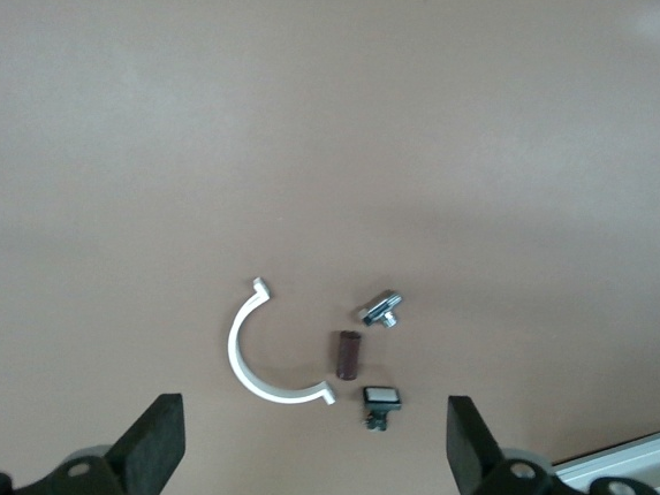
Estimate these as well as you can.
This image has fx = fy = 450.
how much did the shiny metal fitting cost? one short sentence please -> i can't tell what it cost from a photo.
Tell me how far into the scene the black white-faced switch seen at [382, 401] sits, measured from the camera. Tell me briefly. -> Looks like 60.6 cm.
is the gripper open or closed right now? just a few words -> it's open
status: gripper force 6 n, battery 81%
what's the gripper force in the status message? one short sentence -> the gripper force is 6 n.
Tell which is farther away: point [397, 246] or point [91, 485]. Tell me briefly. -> That's point [397, 246].
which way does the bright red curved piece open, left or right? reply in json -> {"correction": "the curved piece is white, not red", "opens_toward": "right"}
